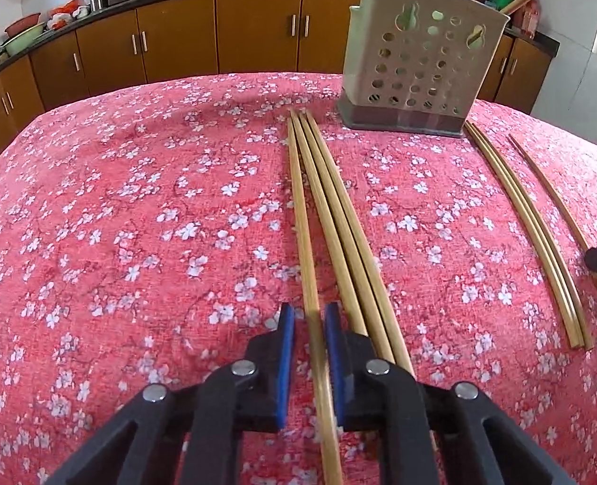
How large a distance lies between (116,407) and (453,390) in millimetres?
126

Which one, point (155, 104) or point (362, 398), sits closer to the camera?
point (362, 398)

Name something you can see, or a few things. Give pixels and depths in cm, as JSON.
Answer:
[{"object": "holder", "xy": [419, 61], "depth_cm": 18.2}, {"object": "table", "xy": [98, 217], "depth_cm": 15.6}]

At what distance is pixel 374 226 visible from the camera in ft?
0.53

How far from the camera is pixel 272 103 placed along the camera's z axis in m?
0.25

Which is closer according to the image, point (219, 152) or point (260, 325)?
point (260, 325)

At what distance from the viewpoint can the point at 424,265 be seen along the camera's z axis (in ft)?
0.48

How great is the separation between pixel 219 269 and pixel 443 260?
0.12m

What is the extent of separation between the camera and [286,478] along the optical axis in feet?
0.27

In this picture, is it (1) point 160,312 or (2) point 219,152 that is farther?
(2) point 219,152

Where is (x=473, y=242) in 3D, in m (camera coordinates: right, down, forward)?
(0.108, 0.000, 0.156)

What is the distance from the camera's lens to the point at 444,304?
0.13 m

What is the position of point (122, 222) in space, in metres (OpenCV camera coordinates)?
(-0.106, -0.012, 0.152)

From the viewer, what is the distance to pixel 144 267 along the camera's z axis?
13.6cm

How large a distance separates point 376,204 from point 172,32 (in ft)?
4.38

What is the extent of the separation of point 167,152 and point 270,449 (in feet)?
0.67

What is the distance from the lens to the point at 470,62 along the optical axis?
0.18m

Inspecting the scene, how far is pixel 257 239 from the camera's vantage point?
152 millimetres
